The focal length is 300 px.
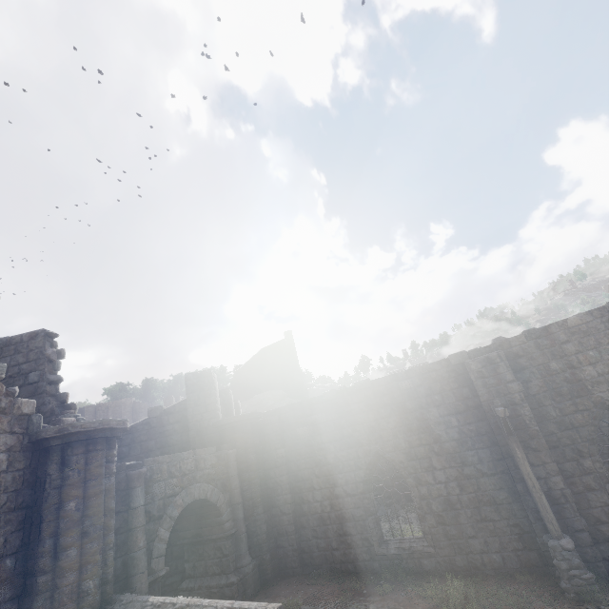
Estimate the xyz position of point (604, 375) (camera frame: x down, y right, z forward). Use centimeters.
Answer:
(224, 948, 962)

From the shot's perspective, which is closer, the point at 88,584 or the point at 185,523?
the point at 88,584

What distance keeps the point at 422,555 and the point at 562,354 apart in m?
8.31

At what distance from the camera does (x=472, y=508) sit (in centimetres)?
1023

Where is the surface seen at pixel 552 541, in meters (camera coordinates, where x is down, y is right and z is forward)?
(6.44, 6.73, 8.27)

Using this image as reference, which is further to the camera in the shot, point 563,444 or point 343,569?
point 343,569

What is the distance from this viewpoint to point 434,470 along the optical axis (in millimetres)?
10984

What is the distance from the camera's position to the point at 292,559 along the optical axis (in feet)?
39.8

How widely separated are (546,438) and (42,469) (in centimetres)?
1457

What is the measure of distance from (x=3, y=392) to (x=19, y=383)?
4062mm

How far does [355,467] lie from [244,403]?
3383 cm

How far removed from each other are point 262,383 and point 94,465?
40592 mm

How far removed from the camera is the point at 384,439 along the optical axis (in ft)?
39.7

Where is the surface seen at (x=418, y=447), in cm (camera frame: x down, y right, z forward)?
(537, 427, 1142)

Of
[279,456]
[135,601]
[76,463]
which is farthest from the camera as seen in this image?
[279,456]

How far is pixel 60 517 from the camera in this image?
7.09 metres

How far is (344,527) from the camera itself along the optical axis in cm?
1182

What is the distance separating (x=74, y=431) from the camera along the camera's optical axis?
7605 millimetres

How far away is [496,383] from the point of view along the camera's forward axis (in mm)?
10578

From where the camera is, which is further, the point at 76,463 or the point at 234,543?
the point at 234,543

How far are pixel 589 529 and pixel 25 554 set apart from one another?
48.7 feet

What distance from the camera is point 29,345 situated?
35.8ft

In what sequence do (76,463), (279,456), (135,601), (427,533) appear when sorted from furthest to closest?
(279,456), (427,533), (76,463), (135,601)
